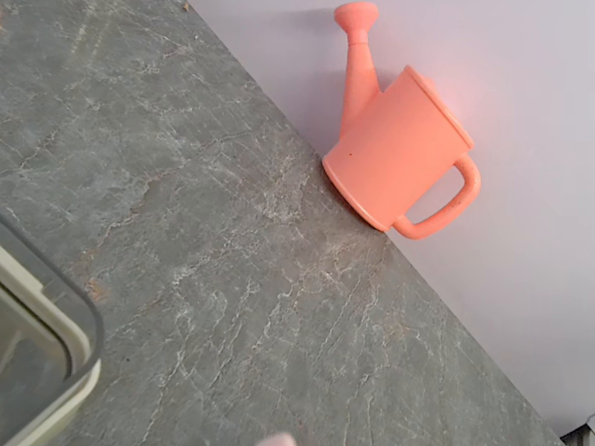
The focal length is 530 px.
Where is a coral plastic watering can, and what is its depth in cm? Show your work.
Location: (404, 138)
Opposite edges: (324, 166), (433, 86)
Size in the image = sqrt((433 - 324)**2 + (166 - 86)**2) = 135 px
True size ~ 12.0 cm
Depth = focal length * true size / size in the image = 530 * 12.0 / 135 = 47.1 cm
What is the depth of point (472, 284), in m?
0.590
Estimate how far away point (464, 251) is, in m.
0.579
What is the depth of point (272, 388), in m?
0.321
